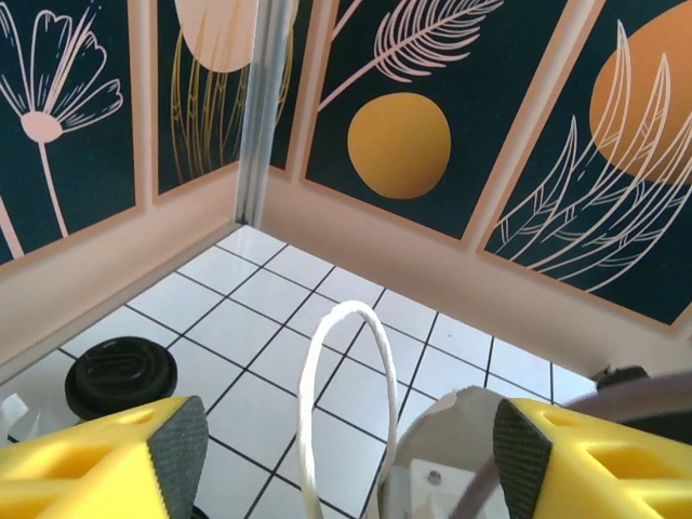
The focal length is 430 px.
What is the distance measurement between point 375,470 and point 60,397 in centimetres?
35.4

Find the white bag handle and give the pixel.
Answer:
(346, 309)

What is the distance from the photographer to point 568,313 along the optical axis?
2.376 feet

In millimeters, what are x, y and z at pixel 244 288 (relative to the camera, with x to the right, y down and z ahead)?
(-157, 41, 678)

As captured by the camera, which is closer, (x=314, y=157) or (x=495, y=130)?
(x=495, y=130)

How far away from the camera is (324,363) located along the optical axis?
0.59 meters

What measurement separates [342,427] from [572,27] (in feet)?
1.93

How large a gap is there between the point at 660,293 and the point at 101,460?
31.05 inches

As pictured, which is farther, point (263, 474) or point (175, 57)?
point (175, 57)

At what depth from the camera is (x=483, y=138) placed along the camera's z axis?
0.66m

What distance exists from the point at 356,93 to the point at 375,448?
1.758 ft

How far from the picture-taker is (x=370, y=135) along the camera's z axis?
28.54 inches

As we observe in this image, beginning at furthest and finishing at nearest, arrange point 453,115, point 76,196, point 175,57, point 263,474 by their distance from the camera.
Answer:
point 453,115, point 175,57, point 76,196, point 263,474

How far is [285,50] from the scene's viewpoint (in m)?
0.71

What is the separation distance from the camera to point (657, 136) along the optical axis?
568 mm

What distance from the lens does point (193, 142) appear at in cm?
65.2

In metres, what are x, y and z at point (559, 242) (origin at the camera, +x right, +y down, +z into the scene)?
(0.345, -0.031, 0.681)

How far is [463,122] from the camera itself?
0.66 m
